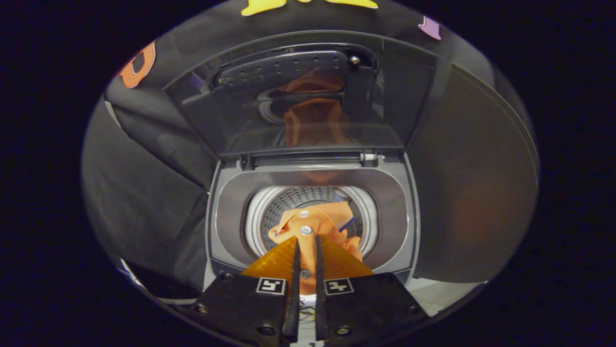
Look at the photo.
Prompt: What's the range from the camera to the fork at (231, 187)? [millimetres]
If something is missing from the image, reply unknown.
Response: unknown

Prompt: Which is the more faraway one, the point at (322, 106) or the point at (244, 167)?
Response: The point at (244, 167)

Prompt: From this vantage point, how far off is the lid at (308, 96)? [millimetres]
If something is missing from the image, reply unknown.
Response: 152 mm

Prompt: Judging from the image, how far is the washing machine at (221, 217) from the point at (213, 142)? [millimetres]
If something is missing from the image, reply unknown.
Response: 146 mm

